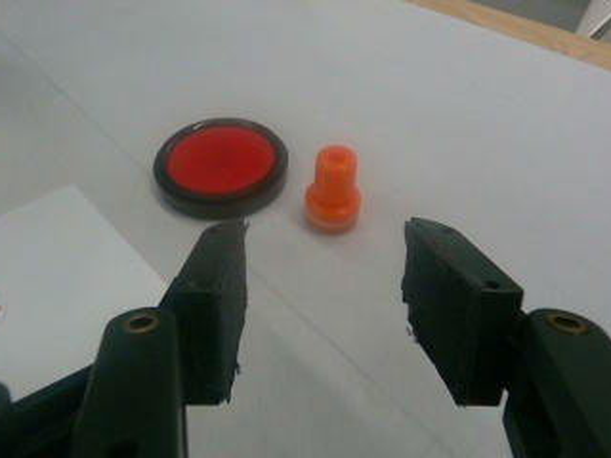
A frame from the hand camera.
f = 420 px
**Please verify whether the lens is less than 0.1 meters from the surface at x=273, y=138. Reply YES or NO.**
NO

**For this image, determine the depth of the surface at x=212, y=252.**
0.088 meters

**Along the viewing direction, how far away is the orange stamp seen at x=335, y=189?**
0.180 meters

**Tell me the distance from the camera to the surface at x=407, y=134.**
0.249 meters

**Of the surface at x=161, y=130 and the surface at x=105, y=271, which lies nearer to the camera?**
the surface at x=105, y=271

